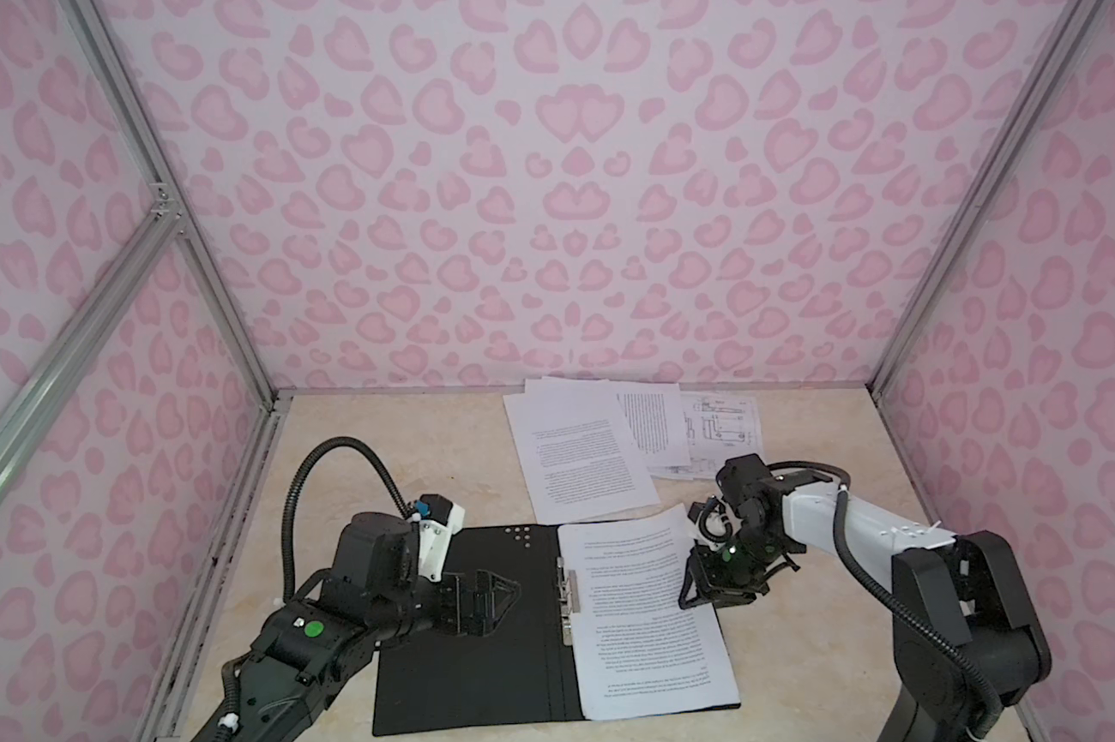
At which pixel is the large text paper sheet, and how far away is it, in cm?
(581, 458), 112.1 cm
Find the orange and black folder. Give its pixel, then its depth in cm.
(520, 672), 88.4 cm
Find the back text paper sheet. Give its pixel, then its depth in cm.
(654, 411), 118.9 cm
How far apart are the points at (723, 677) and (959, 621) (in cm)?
41.1
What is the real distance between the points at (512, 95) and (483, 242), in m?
0.23
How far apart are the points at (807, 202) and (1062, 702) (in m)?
0.78
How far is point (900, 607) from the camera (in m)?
0.52
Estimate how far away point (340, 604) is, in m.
0.59
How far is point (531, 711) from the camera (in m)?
0.85
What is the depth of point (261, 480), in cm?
113.0
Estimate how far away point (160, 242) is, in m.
0.88
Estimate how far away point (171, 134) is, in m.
0.90
